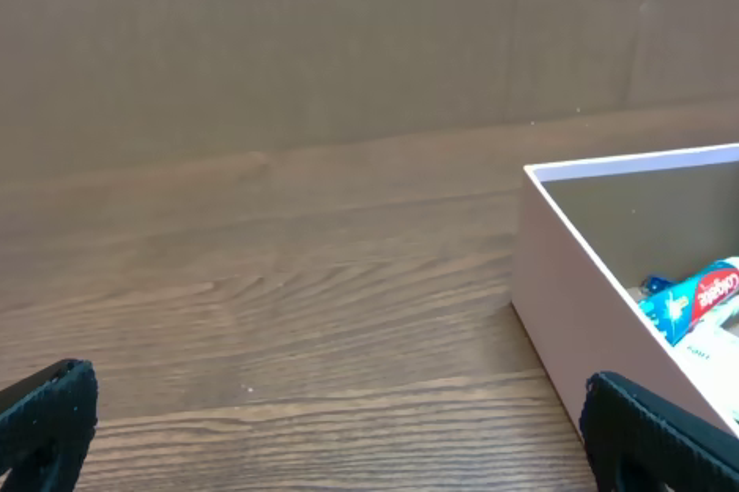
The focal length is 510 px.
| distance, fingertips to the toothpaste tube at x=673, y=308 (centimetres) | 25 |
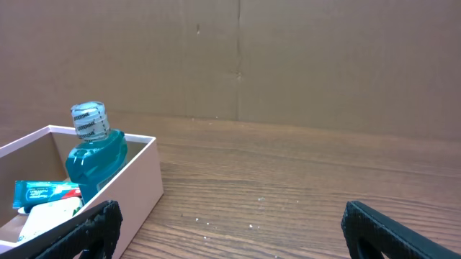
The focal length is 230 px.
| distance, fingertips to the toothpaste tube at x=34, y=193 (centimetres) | 34 |
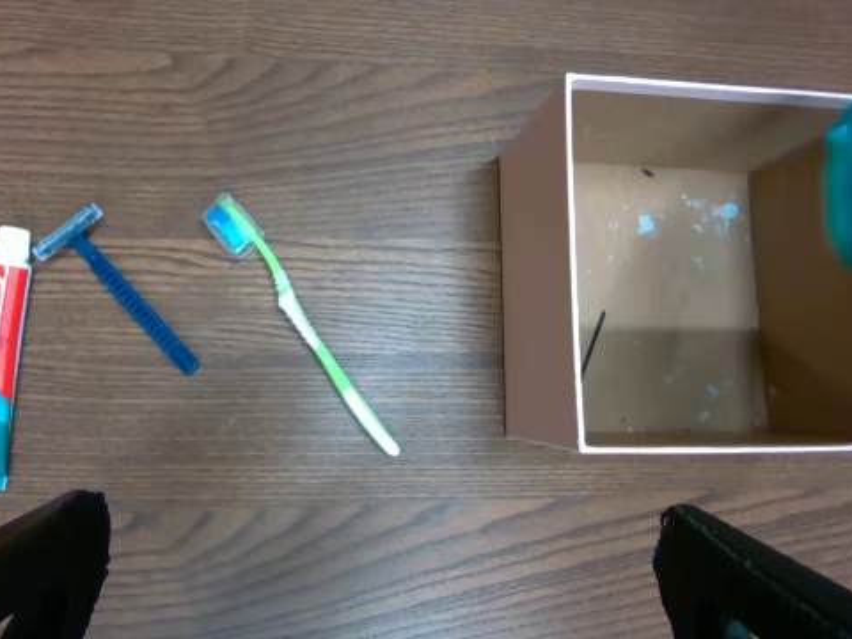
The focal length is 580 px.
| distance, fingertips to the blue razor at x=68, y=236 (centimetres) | 31 |
